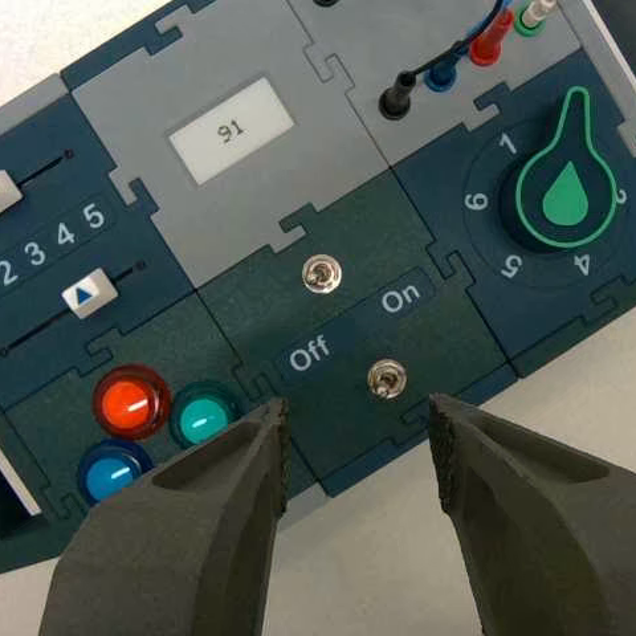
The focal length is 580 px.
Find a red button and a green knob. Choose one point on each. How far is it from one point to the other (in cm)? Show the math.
Red button: pixel (129, 400), depth ≈ 24.4 cm
Green knob: pixel (563, 184), depth ≈ 23.2 cm
Offset across the image ≈ 20.1 cm
Depth offset = 24.4 − 23.2 = 1.2 cm
Straight-line distance = √(offset across the image² + depth offset²) = √(20.1² + 1.2²) = 20.1 cm
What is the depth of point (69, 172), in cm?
24.6
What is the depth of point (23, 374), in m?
0.25
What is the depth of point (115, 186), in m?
0.25
